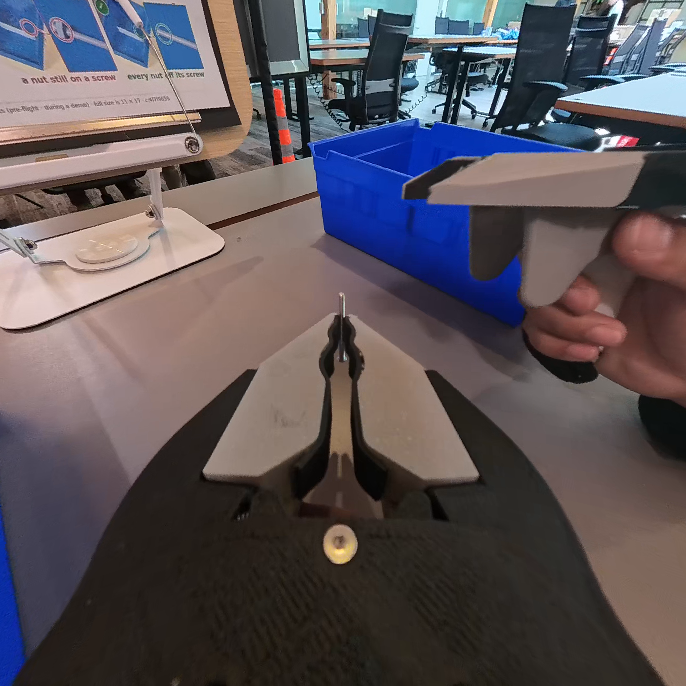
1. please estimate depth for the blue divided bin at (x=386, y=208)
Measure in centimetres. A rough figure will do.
29 cm
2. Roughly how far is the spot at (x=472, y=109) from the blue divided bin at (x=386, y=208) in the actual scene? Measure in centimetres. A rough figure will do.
527 cm
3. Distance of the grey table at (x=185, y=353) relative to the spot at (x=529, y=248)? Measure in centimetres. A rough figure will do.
25 cm
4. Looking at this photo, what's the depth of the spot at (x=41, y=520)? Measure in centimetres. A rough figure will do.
16 cm
